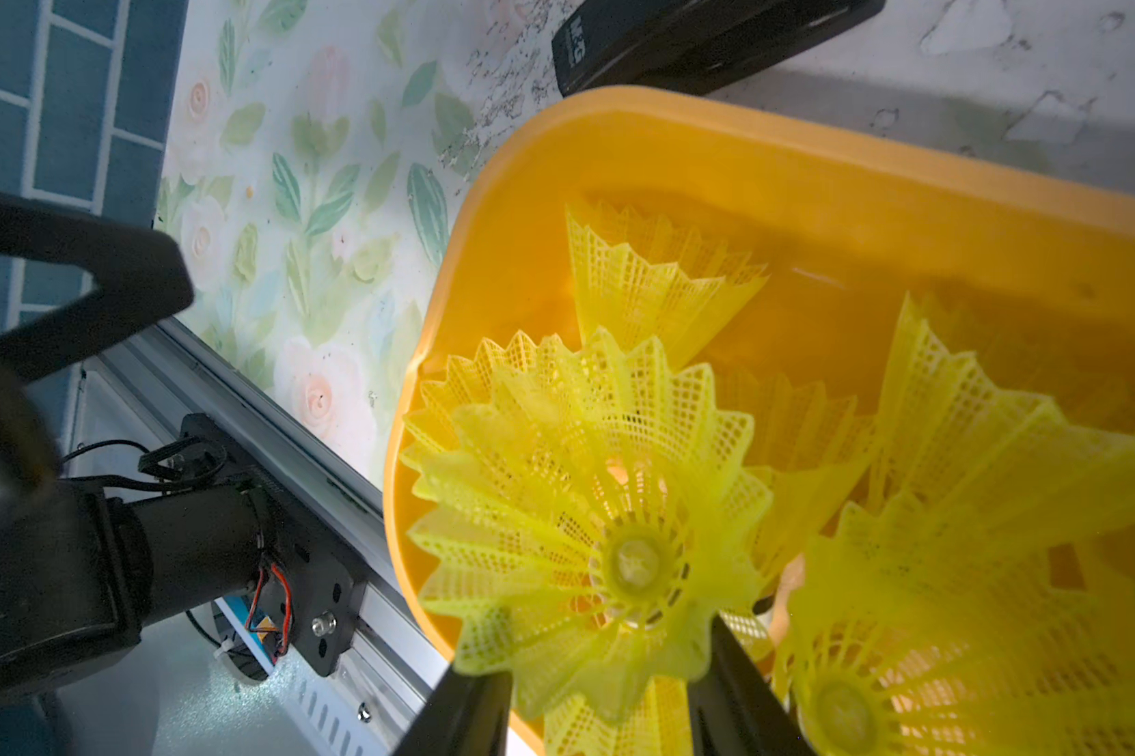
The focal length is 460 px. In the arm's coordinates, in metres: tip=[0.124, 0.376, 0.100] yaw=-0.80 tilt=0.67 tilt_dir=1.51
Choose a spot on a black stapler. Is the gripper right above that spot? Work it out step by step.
Black stapler: pixel (704, 9)
Spot straight below the gripper: (696, 507)
Offset right in the image ≈ 0.013 m
Offset up in the image ≈ 0.144 m
Image right, in the arm's axes = (cos(yaw), sin(yaw)) = (cos(-0.80), sin(-0.80)) = (0.697, -0.717)
Image up, in the arm's axes = (-sin(yaw), cos(yaw)) = (0.717, 0.697)
Move = offset right × image right + offset up × image up = 0.013 × (0.697, -0.717) + 0.144 × (0.717, 0.697) = (0.112, 0.091) m
New position = tip + move = (0.124, 0.376) + (0.112, 0.091) = (0.236, 0.467) m
Distance to move = √(0.112² + 0.091²) = 0.144 m
Lined up (within 0.02 m)? 0.144 ≥ 0.02, so no
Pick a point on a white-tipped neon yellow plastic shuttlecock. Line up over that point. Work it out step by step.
White-tipped neon yellow plastic shuttlecock: pixel (663, 283)
Spot straight below the gripper: (696, 507)
Offset right in the image ≈ 0.004 m
Offset up in the image ≈ 0.071 m
Image right, in the arm's axes = (cos(yaw), sin(yaw)) = (cos(-0.80), sin(-0.80)) = (0.697, -0.717)
Image up, in the arm's axes = (-sin(yaw), cos(yaw)) = (0.717, 0.697)
Move = offset right × image right + offset up × image up = 0.004 × (0.697, -0.717) + 0.071 × (0.717, 0.697) = (0.054, 0.047) m
New position = tip + move = (0.124, 0.376) + (0.054, 0.047) = (0.178, 0.423) m
Distance to move = √(0.054² + 0.047²) = 0.072 m
Lined up to begin with (within 0.02 m)? 0.072 ≥ 0.02, so no
